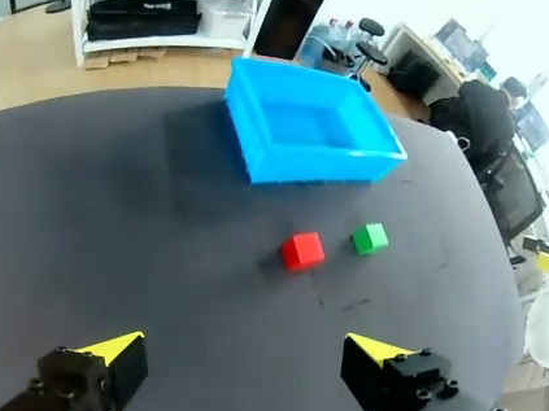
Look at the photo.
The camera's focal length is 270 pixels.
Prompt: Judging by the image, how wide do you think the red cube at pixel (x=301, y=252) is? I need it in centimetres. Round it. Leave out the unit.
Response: 4

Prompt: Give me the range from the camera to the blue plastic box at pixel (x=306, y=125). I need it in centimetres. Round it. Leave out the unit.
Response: 38

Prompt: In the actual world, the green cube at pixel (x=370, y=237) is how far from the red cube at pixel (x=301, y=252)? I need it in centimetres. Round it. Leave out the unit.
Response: 10

